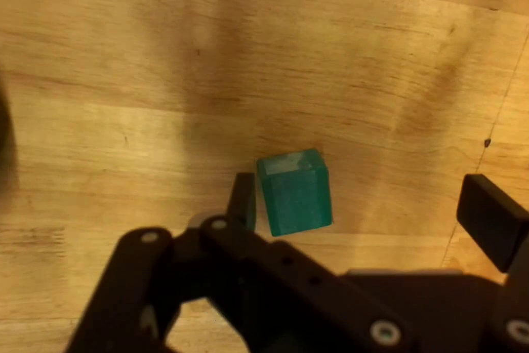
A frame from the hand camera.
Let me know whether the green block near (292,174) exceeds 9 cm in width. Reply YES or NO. NO.
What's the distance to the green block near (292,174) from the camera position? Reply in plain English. The distance between the lens and the green block near (292,174) is 20.8 cm.
